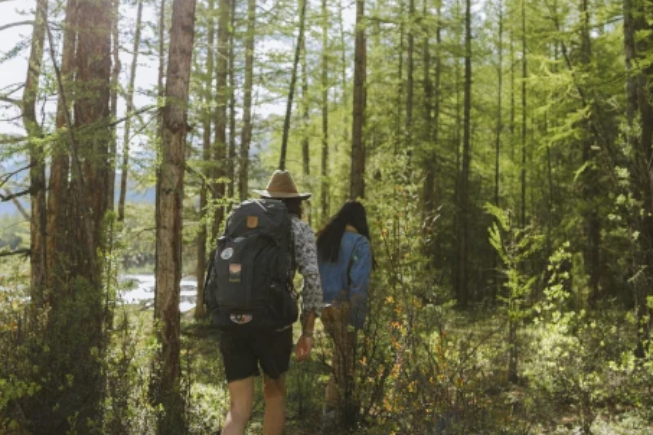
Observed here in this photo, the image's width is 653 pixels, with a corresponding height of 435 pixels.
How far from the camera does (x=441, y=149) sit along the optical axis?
866 inches

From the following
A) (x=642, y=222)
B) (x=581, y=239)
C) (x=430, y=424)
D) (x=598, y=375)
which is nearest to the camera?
(x=430, y=424)

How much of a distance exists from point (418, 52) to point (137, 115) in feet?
60.8

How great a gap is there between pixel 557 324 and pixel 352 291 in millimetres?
2510

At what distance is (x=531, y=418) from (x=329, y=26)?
15.1m

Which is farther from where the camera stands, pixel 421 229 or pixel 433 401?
pixel 421 229

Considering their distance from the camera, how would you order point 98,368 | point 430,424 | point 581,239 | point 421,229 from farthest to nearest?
point 581,239, point 421,229, point 98,368, point 430,424

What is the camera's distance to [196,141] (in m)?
16.1

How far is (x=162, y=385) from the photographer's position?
470cm

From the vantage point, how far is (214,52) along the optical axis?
1420cm

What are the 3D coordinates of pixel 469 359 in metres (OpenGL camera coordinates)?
(0.82, -0.82, -3.72)

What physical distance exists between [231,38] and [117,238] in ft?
34.3

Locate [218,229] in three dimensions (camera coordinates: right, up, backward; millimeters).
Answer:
(-1684, -189, -10132)

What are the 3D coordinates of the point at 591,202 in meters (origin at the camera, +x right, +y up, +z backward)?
(7.30, 0.42, -17.71)

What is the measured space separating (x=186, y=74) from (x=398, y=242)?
2.12 metres

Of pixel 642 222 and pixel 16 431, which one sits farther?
pixel 642 222

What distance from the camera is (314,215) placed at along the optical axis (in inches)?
1029

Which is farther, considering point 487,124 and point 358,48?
point 487,124

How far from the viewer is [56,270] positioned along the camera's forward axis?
5.62 metres

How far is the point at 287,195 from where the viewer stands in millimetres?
4541

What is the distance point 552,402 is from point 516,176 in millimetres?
18111

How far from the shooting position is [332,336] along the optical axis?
5.05 m

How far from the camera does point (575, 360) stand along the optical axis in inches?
240
